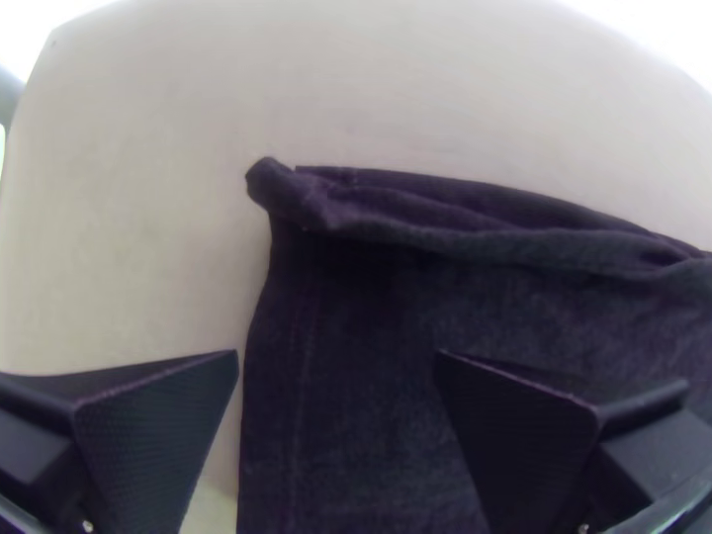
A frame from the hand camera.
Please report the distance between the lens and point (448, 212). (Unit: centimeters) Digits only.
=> 12.6
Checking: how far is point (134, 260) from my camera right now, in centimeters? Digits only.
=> 14.6
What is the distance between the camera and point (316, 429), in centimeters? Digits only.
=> 13.0
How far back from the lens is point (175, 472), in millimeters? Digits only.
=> 65
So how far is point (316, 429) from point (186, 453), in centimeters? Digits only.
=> 6.8
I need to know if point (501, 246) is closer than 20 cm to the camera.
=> Yes.
